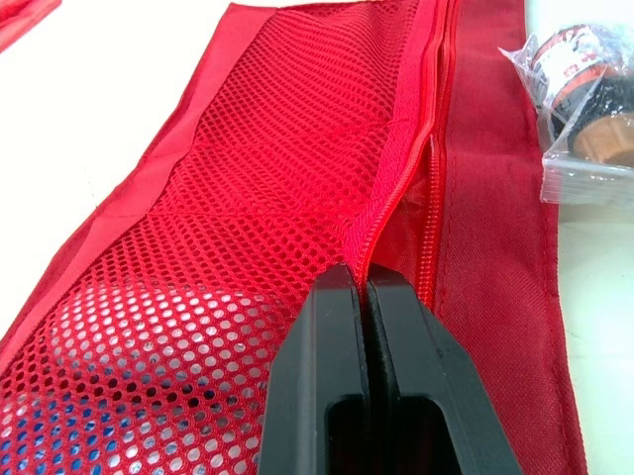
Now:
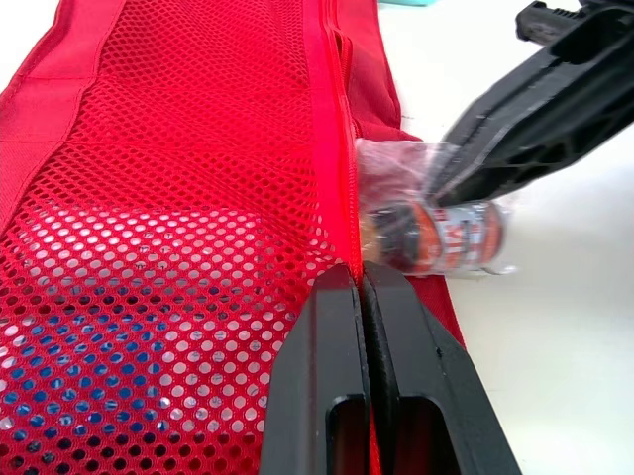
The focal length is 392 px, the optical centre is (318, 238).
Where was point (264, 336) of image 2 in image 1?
hidden
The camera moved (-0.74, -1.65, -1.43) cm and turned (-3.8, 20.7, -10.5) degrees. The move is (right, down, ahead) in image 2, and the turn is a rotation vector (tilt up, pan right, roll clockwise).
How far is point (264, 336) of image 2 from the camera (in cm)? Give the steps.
Same point in image 1: hidden, so can't triangulate
Estimated depth ≈ 11.3 cm
